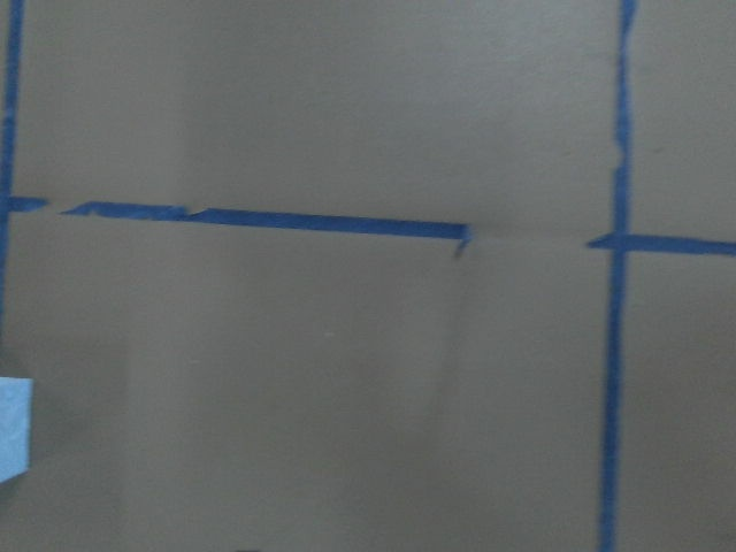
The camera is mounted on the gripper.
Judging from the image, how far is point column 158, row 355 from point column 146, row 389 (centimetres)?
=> 2.3 cm
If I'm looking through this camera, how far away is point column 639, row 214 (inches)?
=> 12.8 in
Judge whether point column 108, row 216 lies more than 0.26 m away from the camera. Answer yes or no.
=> yes
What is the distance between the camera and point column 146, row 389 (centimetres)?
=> 34.4 cm
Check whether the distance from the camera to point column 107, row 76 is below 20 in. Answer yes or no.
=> yes
